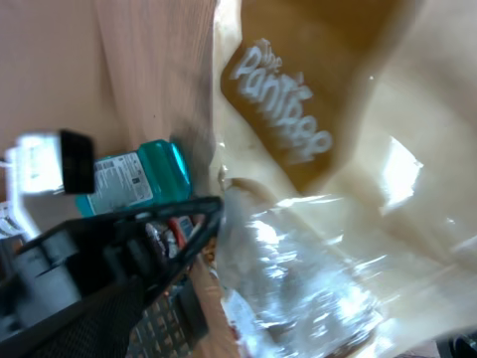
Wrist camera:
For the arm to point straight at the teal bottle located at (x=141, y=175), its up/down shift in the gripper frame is 6 cm down.
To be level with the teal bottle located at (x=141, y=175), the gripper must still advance 23 cm.
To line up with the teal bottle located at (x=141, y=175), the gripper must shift left.
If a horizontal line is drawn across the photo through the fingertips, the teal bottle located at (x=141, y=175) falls above it.
